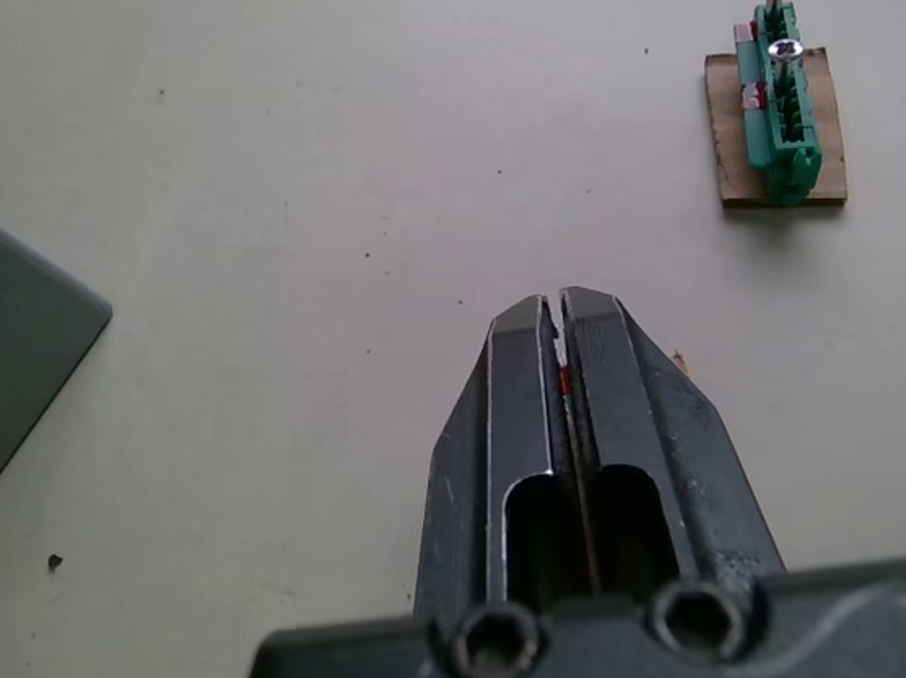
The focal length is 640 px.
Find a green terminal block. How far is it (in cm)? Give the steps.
Position in the image: (784, 148)
Edges: (742, 96), (807, 84)
Apparent span = √((807 − 742)² + (96 − 84)²) = 66 px
Actual span ≈ 1.3 cm
Distance from the camera = focal length × actual span / apparent span = 640 × 1.3 / 66 = 12.6 cm
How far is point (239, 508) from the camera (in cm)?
13.2
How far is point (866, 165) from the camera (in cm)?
13.9
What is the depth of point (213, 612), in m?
0.123
